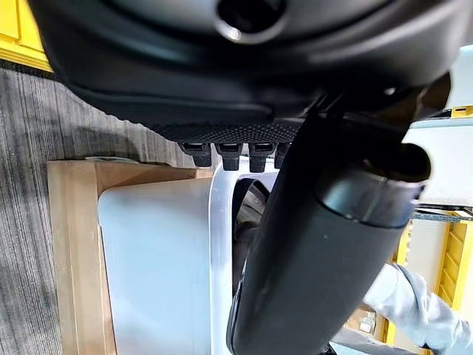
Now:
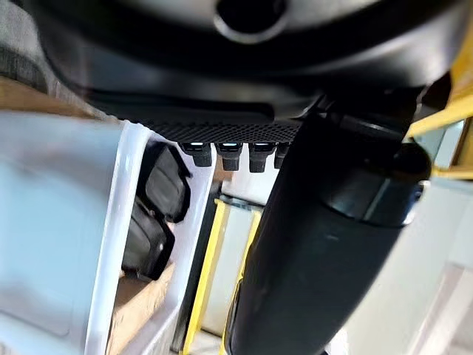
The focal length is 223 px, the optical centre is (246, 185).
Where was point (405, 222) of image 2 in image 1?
on the gripper
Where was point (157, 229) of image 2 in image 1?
hidden
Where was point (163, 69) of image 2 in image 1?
on the gripper
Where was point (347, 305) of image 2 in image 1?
on the gripper
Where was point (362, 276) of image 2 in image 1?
on the gripper
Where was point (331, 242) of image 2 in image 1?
on the gripper
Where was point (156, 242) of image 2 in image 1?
hidden
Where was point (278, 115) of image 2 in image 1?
on the gripper
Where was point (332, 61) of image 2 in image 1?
on the gripper
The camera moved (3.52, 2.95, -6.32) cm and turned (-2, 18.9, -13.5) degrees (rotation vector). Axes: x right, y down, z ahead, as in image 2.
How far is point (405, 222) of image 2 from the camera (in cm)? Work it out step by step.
Same point in image 1: it moves with the camera, so can't triangulate
Depth ≈ 6.0 cm
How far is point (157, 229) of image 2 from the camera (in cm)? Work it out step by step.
Same point in image 1: hidden, so can't triangulate
Depth ≈ 59.2 cm
